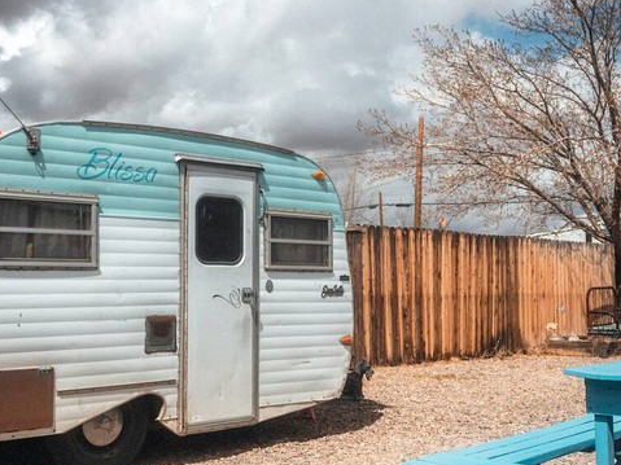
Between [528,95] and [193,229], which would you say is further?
[528,95]

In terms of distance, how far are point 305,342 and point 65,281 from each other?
2408mm

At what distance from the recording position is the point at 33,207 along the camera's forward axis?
6032 mm

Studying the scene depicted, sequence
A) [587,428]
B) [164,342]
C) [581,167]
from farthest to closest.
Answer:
[581,167] > [164,342] > [587,428]

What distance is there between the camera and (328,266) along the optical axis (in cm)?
795

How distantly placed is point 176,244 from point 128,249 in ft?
1.46

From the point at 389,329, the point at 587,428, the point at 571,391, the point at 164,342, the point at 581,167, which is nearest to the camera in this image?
the point at 587,428

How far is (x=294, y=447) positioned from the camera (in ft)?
24.2

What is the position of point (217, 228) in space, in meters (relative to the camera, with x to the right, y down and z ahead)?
(-0.80, -0.03, 7.11)

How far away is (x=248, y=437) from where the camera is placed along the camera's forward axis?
306 inches

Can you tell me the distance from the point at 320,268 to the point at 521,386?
179 inches

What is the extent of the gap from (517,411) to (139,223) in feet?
16.3

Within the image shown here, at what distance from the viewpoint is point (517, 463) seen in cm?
435

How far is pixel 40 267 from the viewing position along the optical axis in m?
5.98

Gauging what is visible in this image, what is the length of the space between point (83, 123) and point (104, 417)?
7.48 feet

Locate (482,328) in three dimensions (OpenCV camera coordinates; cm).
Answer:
(291, 162, 1446)

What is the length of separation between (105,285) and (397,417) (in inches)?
149

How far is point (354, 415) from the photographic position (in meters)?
8.81

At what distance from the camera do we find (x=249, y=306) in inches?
283

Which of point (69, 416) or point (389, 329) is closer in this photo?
point (69, 416)

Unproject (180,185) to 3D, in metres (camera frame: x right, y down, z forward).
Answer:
(-1.07, -0.39, 6.88)

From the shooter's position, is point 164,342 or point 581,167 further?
point 581,167

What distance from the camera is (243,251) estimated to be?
7232 mm
